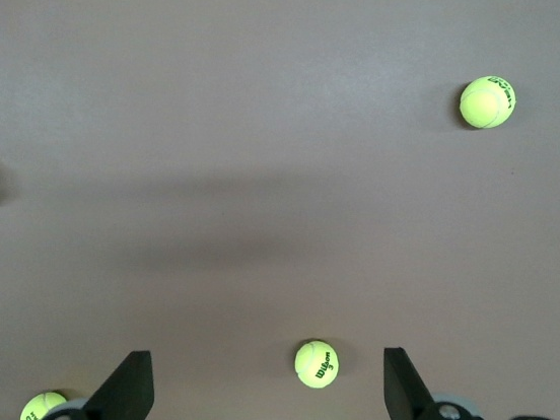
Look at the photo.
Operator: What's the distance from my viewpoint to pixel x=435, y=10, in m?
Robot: ~0.520 metres
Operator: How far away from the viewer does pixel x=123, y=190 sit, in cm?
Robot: ~60.3 centimetres
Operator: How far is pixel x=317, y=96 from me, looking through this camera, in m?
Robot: ~0.555 metres
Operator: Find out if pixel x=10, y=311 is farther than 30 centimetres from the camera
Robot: yep
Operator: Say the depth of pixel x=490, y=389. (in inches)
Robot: ~25.1 inches
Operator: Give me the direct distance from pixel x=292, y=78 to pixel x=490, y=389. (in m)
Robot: ~0.595 metres
